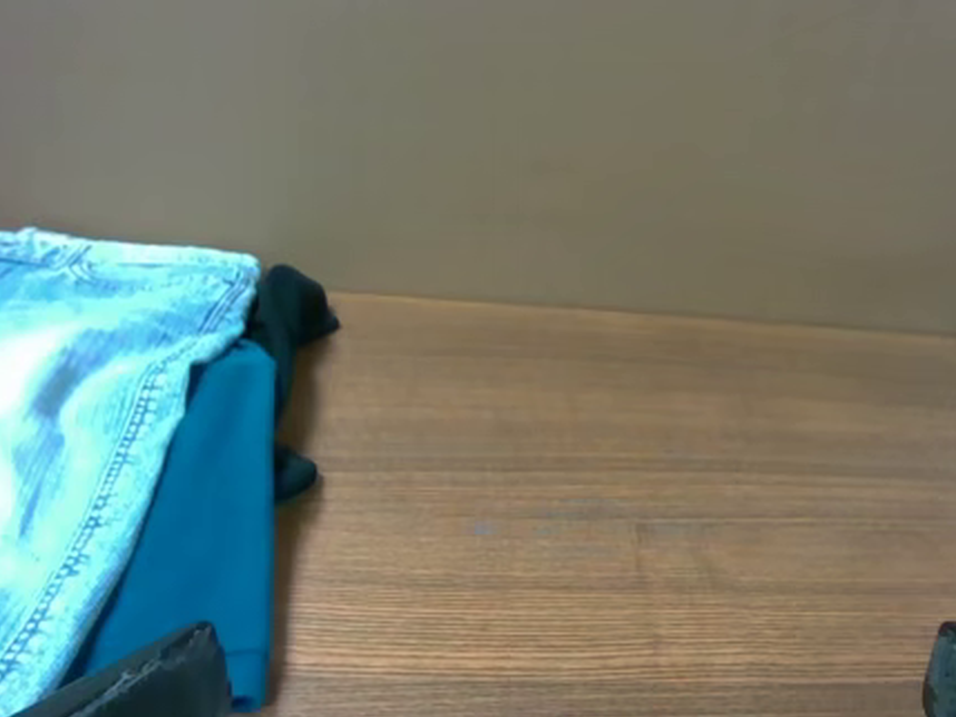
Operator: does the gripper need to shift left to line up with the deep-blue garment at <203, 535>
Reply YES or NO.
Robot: YES
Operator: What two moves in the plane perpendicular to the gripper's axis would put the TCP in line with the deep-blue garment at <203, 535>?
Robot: left: 6.4 inches; down: 4.5 inches
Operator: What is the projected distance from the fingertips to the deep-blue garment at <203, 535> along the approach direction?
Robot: 7.1 inches
